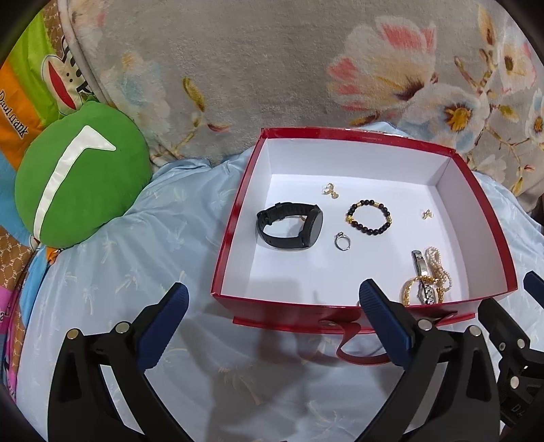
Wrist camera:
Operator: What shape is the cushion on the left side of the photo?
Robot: Round
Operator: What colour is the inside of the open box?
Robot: White
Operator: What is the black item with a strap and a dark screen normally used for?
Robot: Telling the time
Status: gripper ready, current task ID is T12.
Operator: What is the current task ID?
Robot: The current task ID is T12.
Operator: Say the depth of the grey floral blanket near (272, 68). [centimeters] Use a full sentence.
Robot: The grey floral blanket near (272, 68) appears at a camera distance of 25 cm.
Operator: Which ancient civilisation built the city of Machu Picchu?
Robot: The Inca built Machu Picchu.
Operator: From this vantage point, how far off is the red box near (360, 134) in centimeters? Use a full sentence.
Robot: The z-distance from the camera to the red box near (360, 134) is 26 cm.
